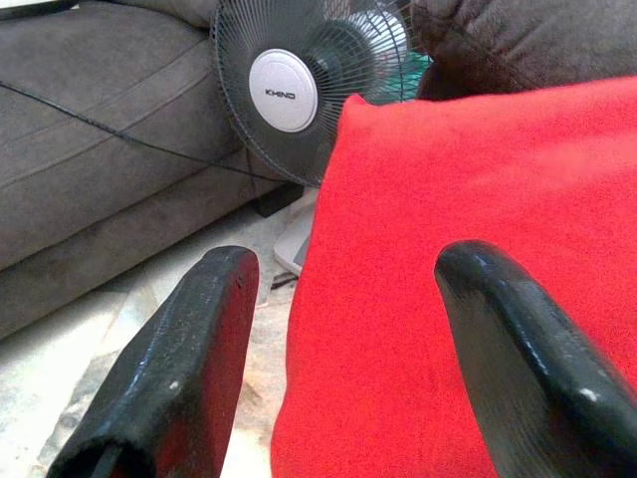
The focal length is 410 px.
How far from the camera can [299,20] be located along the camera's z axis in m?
0.481

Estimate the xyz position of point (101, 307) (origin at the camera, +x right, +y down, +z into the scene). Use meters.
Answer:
(-0.438, 0.144, 0.801)

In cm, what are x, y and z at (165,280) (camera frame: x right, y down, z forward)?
(-32.3, 9.4, 84.2)

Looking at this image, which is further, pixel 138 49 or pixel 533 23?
pixel 138 49

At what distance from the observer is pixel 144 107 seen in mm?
594

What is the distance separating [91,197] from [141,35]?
26.3 cm

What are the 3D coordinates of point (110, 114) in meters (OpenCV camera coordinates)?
(-0.299, -0.173, 0.574)

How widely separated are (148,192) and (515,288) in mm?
684

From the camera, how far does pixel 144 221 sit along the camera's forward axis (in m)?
0.713

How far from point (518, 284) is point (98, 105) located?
0.633 m

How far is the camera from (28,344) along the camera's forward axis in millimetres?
750

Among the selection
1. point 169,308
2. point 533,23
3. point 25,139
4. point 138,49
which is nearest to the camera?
point 169,308

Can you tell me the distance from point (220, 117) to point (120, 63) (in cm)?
16.0

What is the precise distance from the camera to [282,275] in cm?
83.2

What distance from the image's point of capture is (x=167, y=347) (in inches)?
2.38

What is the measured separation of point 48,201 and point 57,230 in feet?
0.180

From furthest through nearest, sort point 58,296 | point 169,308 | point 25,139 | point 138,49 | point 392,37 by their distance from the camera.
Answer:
point 58,296 > point 138,49 > point 25,139 > point 392,37 > point 169,308

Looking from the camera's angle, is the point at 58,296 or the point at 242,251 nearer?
the point at 242,251

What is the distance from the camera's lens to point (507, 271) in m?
0.077

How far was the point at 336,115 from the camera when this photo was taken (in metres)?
0.500

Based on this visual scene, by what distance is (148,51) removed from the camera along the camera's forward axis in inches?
23.96

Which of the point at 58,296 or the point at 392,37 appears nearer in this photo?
the point at 392,37
